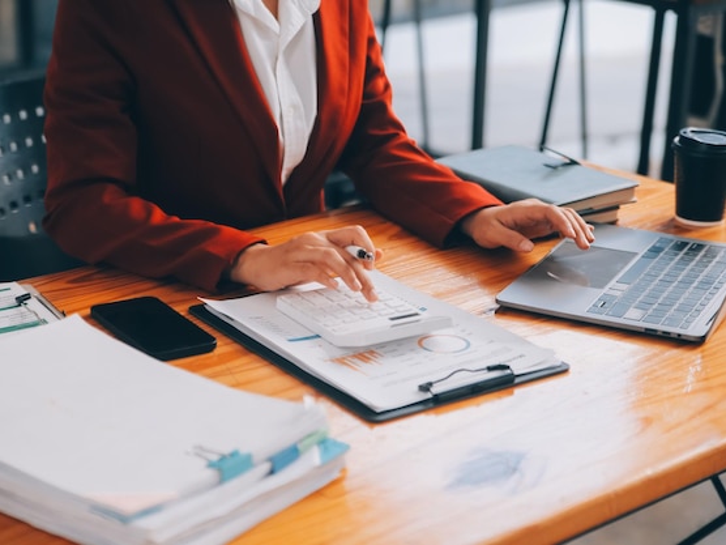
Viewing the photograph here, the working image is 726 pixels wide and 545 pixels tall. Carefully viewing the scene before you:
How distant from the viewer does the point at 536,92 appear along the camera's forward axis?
566cm

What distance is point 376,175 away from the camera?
165 cm

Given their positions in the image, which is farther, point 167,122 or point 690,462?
point 167,122

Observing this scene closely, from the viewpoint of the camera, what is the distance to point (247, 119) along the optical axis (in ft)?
4.86

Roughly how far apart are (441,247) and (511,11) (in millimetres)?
6395

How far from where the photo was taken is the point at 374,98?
5.62 ft

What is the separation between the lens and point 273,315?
1.18 m

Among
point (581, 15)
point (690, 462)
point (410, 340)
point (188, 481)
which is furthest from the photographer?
point (581, 15)

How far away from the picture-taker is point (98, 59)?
1.38 meters

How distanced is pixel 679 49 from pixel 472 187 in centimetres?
127

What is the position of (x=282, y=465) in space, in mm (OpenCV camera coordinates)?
(-65, 157, 820)

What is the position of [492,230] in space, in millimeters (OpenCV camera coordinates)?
(183, -59, 1426)

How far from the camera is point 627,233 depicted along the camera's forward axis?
1.48 meters

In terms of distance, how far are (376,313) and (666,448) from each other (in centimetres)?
36

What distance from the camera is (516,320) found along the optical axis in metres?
1.20

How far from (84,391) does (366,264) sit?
422mm

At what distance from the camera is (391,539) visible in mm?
786

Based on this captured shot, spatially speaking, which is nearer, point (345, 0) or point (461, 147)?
point (345, 0)

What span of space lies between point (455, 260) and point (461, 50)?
5.32 metres

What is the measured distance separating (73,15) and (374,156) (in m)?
0.54

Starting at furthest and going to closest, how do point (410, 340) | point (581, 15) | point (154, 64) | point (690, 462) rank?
point (581, 15)
point (154, 64)
point (410, 340)
point (690, 462)

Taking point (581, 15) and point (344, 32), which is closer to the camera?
point (344, 32)

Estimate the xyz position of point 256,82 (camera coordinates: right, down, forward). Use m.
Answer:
(-0.15, -0.28, 1.47)
